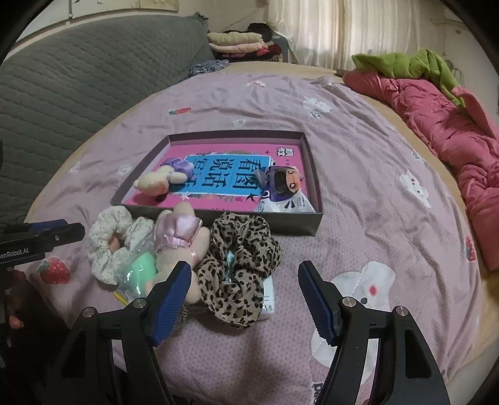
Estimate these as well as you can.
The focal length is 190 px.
Q: How wide is the leopard-print scrunchie at pixel x=236, y=302 from the gripper's point of view in centimetres?
A: 5.9
Q: Compare the depth of the box at pixel x=236, y=192 and the fuzzy cream plush toy at pixel x=181, y=238; which is closer to the camera?
A: fuzzy cream plush toy
Q: For the log: distance between the fuzzy cream plush toy at pixel x=181, y=238 and the leopard-print scrunchie at pixel x=236, y=302 in centimetres?
A: 7.7
